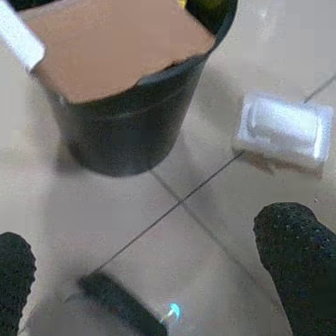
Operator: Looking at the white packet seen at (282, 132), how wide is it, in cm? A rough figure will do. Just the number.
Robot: 10
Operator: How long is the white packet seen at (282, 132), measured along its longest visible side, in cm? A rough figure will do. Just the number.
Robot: 15
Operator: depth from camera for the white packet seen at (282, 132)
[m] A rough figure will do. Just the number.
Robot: 0.60
